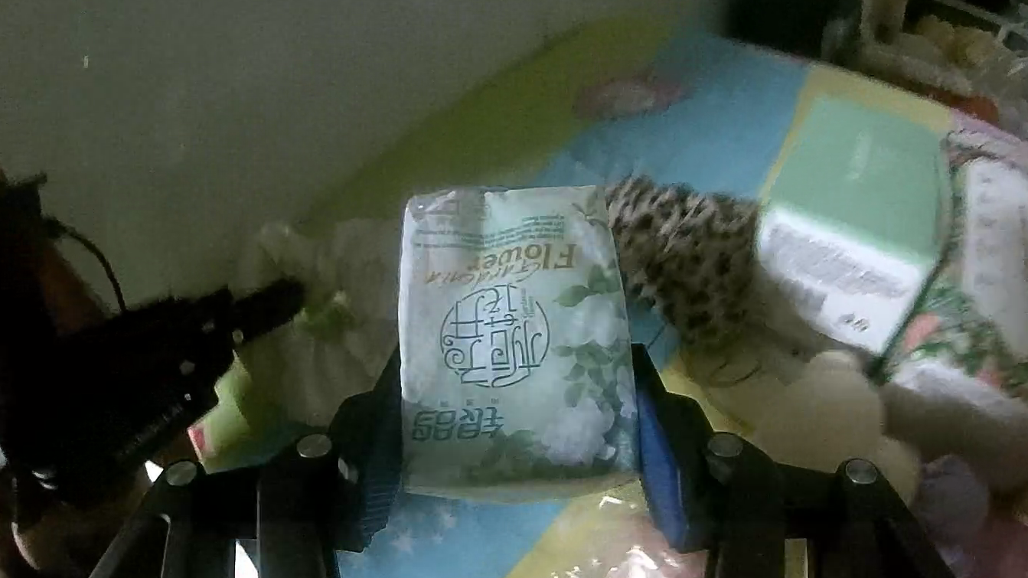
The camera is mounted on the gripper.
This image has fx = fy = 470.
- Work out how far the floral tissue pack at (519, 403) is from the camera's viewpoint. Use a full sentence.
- Seen from the camera, the floral tissue pack at (519, 403) lies at a depth of 9.2 centimetres.
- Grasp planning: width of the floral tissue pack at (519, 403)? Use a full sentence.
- The estimated width of the floral tissue pack at (519, 403) is 5.1 centimetres.
